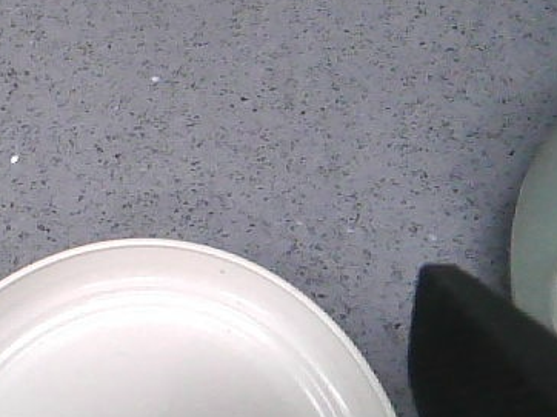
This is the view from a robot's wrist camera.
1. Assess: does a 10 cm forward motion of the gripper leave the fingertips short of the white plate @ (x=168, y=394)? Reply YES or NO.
YES
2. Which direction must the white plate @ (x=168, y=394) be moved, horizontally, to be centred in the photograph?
right
